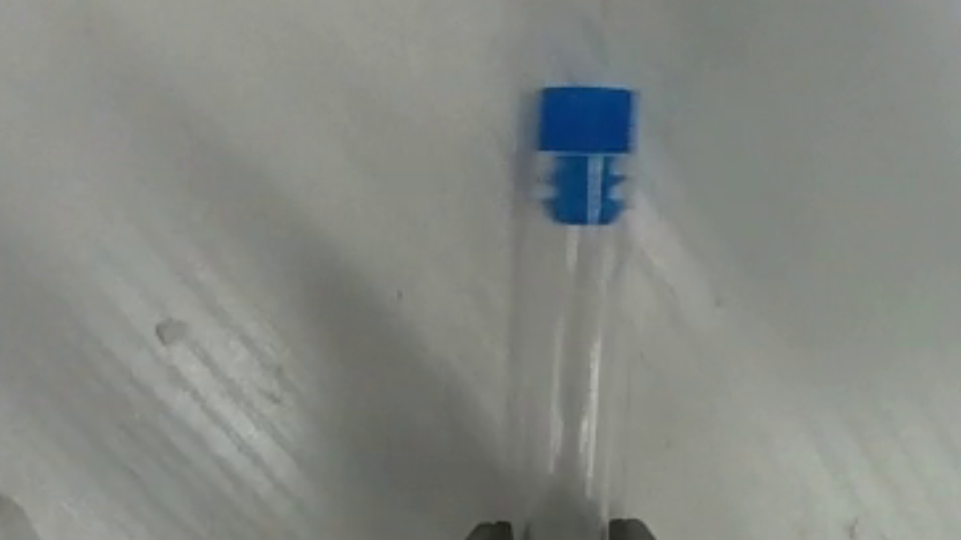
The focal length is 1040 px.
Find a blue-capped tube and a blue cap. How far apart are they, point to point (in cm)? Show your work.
Blue-capped tube: at (570, 239), depth ≈ 14.3 cm
Blue cap: at (583, 117), depth ≈ 13.7 cm
Offset across the image ≈ 1.5 cm
Depth offset = 14.3 - 13.7 = 0.6 cm
Total distance = √(offset across the image² + depth offset²) = √(1.5² + 0.6²) = 1.6 cm
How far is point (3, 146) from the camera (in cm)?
13.0
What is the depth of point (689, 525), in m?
0.155
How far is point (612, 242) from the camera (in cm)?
14.4
